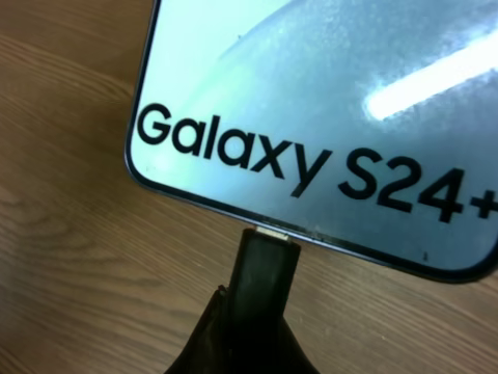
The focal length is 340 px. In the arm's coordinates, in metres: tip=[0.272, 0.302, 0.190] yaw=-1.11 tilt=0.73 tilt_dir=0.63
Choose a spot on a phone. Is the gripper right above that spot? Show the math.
Phone: at (341, 118)
Where the gripper would land: (288, 295)
Offset right in the image ≈ 0.023 m
Offset up in the image ≈ 0.035 m
Image right, in the arm's axes = (cos(yaw), sin(yaw)) = (cos(-1.11), sin(-1.11)) = (0.445, -0.896)
Image up, in the arm's axes = (-sin(yaw), cos(yaw)) = (0.896, 0.445)
Move = offset right * image right + offset up * image up = 0.023 * (0.445, -0.896) + 0.035 * (0.896, 0.445) = (0.042, -0.005) m
Goal = tip + move = (0.272, 0.302) + (0.042, -0.005) = (0.314, 0.297) m
Distance to move = sqrt(0.042^2 + (-0.005)^2) = 0.042 m
Lined up (within 0.02 m)? 0.042 >= 0.02, so no
